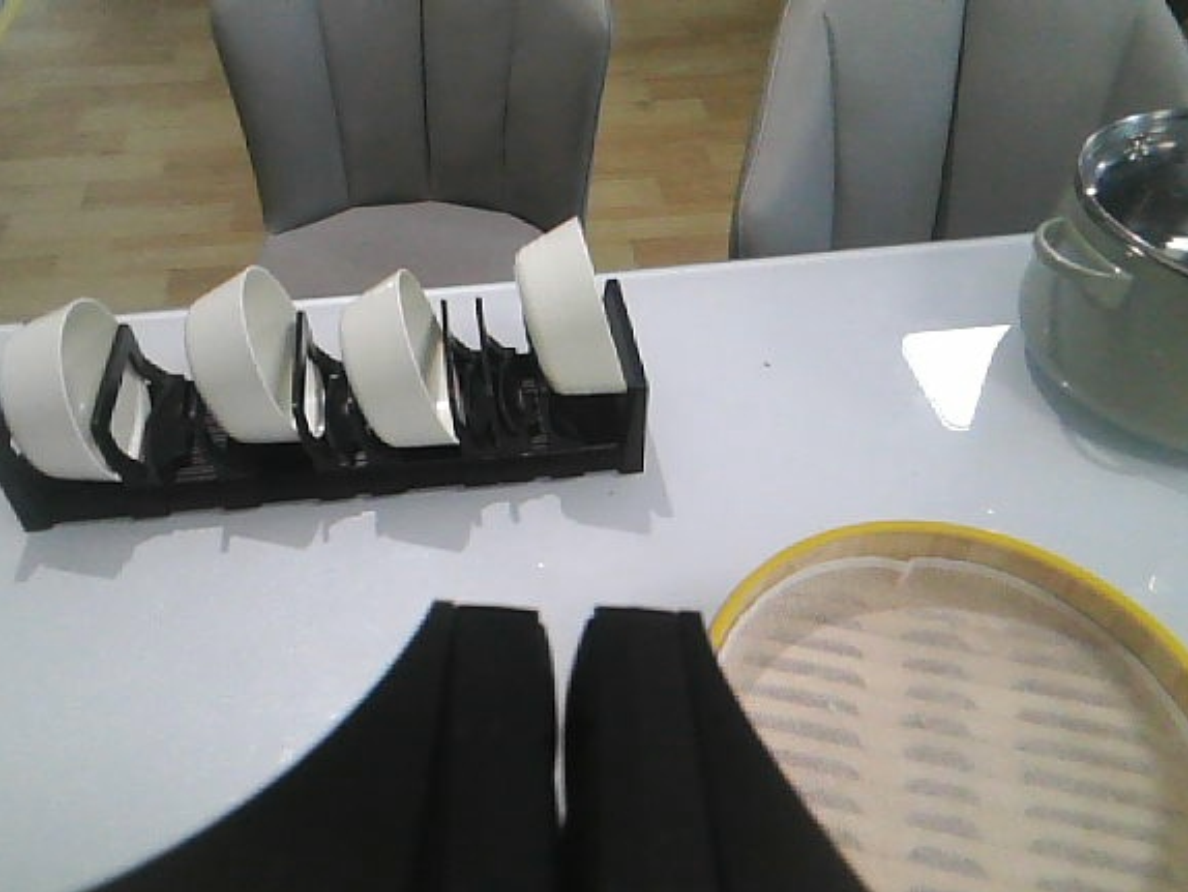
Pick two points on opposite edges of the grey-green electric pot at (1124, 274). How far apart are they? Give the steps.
Physical span: about 21.0 cm
Edge pixels: (1121, 121), (1121, 425)
Span in pixels = 425 - 121 = 304 px
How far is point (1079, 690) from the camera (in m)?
0.46
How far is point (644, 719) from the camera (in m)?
0.09
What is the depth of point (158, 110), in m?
2.78
